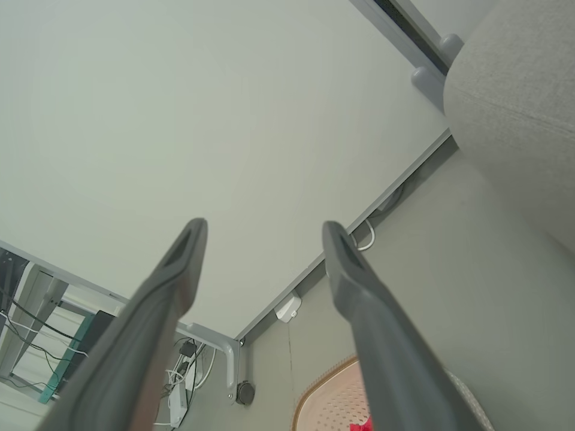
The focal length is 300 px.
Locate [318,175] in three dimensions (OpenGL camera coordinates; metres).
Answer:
(0.075, 0.100, -0.729)

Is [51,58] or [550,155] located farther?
[51,58]

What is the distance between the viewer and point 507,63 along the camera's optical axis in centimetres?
27.8

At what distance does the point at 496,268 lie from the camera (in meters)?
0.542

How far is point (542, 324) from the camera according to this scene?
1.462 ft

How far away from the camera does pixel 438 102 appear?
669mm

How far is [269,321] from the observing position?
1.040 metres

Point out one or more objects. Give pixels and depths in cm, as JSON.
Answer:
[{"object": "seat", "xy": [557, 108], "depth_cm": 22.3}, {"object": "basket", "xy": [329, 401], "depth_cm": 53.9}]

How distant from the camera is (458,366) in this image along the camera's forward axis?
507mm

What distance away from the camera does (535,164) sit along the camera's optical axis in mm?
257

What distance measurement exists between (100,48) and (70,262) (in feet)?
1.906

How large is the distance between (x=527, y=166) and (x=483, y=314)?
0.352 metres

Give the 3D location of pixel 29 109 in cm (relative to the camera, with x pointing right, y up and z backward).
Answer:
(-55.3, 22.9, -57.2)

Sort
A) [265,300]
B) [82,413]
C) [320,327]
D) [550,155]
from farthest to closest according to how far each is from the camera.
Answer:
1. [265,300]
2. [320,327]
3. [550,155]
4. [82,413]

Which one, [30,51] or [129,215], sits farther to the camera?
[129,215]

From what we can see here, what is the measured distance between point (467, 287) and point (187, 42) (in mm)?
712

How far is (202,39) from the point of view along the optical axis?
55.4 cm

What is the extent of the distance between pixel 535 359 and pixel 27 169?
41.23 inches
